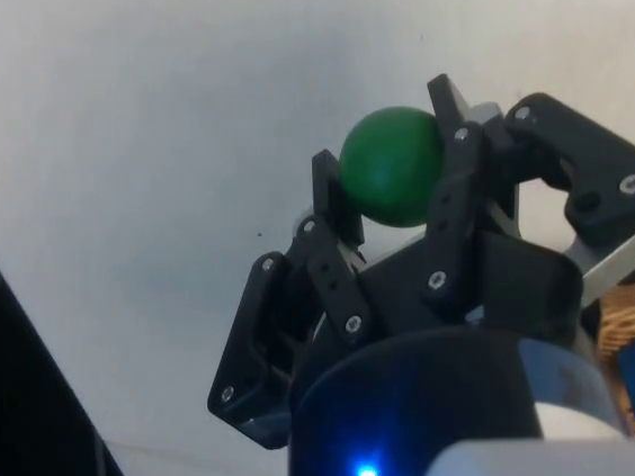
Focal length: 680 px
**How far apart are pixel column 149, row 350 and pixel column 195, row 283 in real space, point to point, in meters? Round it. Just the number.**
0.08

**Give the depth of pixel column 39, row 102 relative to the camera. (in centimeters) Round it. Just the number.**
37

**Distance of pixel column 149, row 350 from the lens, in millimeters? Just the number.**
500

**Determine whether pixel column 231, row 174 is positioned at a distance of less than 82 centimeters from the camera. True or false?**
True

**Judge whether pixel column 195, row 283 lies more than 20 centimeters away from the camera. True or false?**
True

